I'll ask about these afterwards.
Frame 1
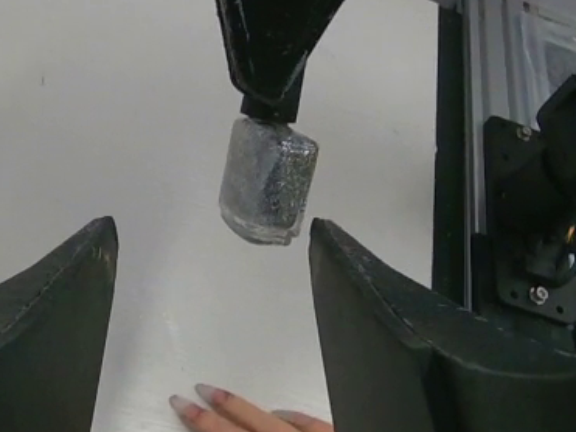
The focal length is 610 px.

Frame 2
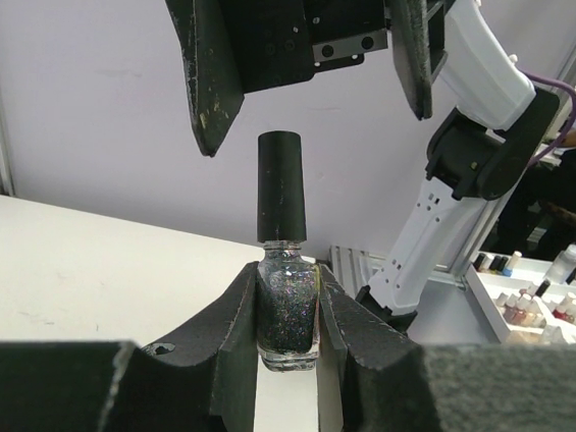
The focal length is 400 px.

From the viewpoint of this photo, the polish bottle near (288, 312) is 12 cm away.
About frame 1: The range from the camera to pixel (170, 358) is 40 cm.
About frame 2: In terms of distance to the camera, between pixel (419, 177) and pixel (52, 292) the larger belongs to pixel (419, 177).
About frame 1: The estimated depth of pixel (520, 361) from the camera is 7 cm.
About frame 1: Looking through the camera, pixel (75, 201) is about 43 cm away.
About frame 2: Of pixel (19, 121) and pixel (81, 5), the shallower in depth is pixel (81, 5).
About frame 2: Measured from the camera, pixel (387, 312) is 56 cm away.
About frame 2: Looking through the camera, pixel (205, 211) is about 89 cm away.
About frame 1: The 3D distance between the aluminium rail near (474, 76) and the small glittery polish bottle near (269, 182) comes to 55 cm.
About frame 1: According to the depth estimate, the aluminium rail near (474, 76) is 65 cm from the camera.
